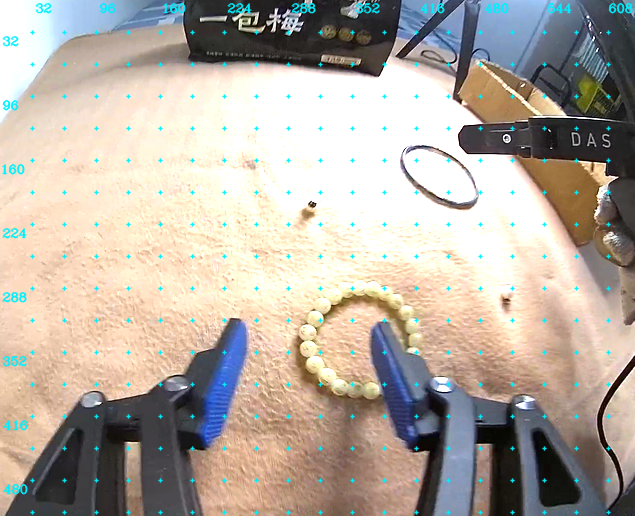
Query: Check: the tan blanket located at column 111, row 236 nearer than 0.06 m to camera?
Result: no
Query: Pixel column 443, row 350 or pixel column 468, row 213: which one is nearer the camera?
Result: pixel column 443, row 350
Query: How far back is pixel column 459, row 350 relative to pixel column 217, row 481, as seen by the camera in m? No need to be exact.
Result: around 0.05 m
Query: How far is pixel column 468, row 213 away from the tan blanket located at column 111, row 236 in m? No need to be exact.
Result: around 0.24 m
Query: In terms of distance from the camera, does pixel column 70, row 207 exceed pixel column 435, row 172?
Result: no
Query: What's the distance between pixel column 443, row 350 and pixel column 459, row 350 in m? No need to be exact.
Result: around 0.01 m
